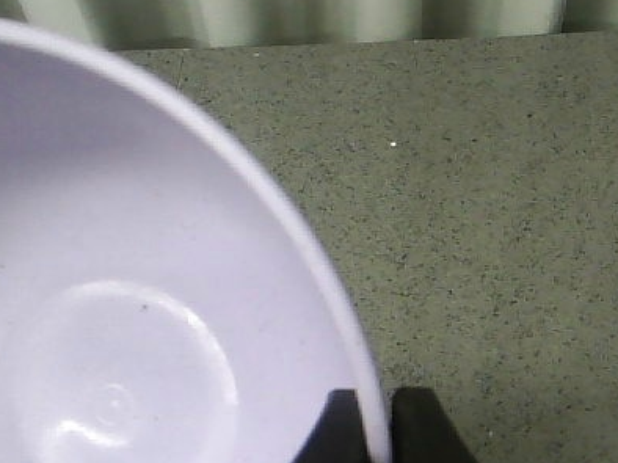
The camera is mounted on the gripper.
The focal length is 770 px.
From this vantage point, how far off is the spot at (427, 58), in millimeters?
It's 625 mm away.
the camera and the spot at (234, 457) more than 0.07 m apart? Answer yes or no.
yes
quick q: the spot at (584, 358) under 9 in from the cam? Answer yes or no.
no
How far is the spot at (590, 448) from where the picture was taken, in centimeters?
41.1 cm from the camera.
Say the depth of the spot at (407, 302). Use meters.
Its depth is about 0.480 m.
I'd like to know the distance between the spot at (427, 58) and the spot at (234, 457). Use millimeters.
~510 mm
